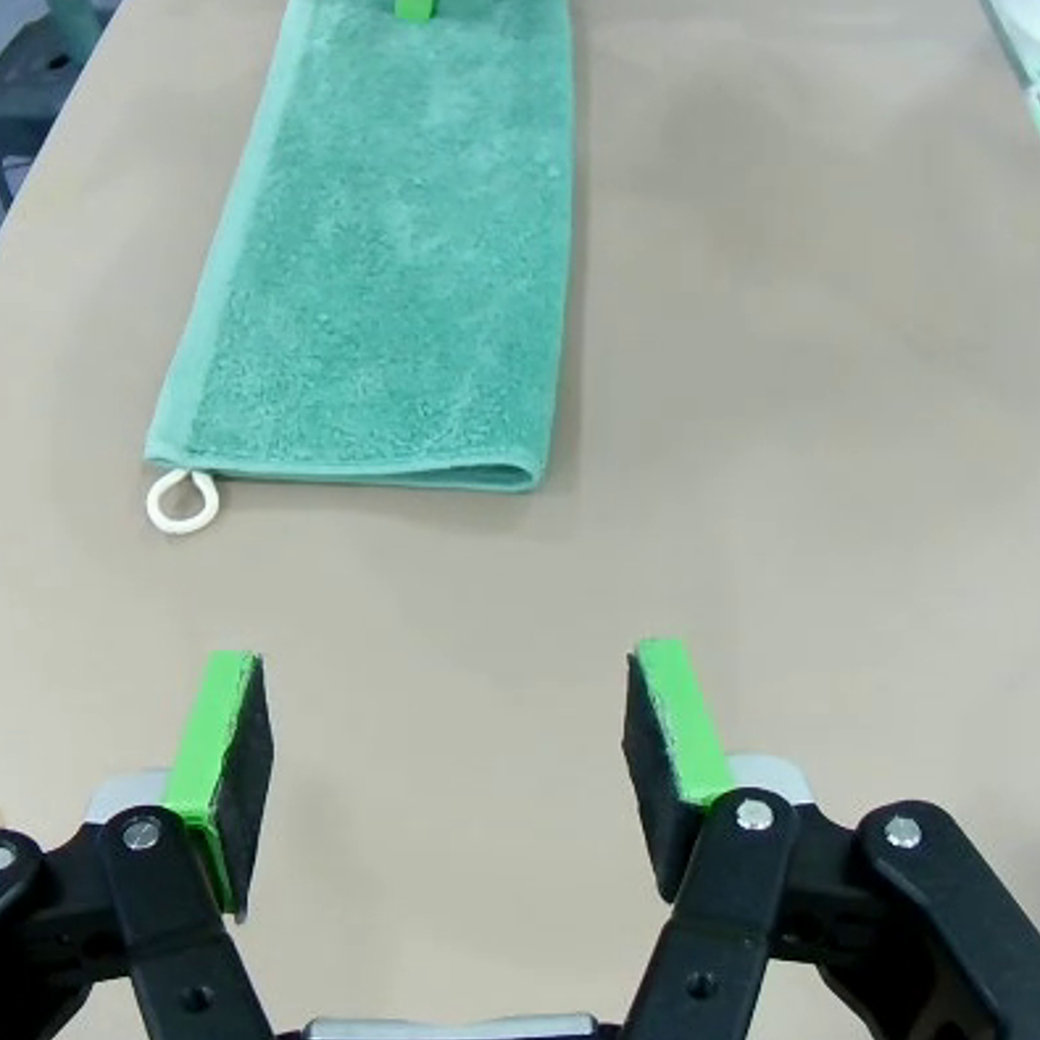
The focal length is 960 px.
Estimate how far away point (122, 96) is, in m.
0.54
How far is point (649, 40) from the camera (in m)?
0.52
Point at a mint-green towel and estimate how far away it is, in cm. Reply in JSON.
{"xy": [372, 340], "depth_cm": 42.2}
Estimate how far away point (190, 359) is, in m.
0.43
